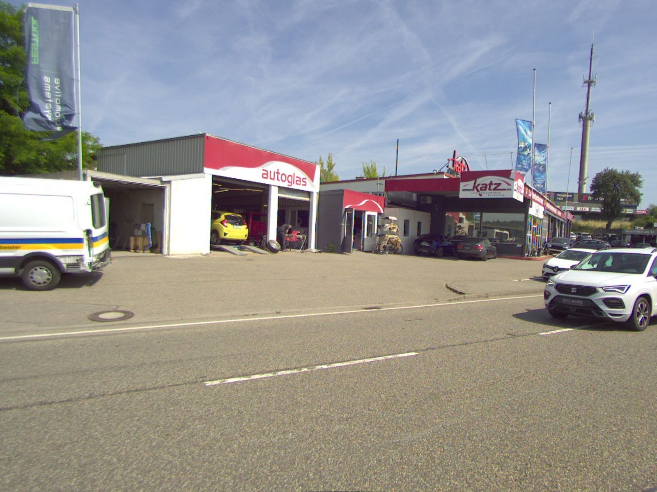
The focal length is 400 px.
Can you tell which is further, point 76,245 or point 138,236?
point 138,236

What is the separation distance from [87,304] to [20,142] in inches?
596

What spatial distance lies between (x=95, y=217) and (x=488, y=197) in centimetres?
2482

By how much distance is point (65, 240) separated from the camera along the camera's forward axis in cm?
968

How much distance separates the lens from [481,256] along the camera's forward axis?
80.5 feet

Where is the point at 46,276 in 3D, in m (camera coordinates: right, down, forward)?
(-6.55, 0.69, 9.67)

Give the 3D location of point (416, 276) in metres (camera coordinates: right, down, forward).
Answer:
(3.38, 1.12, 15.38)

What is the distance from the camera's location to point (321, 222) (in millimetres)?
23351

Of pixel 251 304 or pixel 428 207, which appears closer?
pixel 251 304

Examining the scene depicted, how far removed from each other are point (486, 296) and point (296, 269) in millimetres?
6378

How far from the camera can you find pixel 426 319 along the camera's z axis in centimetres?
825

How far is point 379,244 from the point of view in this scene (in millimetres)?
23925

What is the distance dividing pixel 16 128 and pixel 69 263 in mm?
12939

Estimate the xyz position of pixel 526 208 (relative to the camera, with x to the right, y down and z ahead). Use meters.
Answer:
(13.27, -2.46, 26.63)

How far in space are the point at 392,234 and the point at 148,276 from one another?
16133 millimetres

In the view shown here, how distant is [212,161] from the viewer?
56.9 ft

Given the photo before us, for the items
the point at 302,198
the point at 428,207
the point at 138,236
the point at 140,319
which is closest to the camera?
the point at 140,319

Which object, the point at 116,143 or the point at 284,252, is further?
the point at 116,143

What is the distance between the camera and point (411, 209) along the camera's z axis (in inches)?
1090

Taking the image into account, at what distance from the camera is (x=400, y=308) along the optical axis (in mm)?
9525

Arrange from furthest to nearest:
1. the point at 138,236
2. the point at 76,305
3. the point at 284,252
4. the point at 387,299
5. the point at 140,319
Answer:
1. the point at 284,252
2. the point at 138,236
3. the point at 387,299
4. the point at 76,305
5. the point at 140,319

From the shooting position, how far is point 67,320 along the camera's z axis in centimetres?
749

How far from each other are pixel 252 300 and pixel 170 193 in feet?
26.6
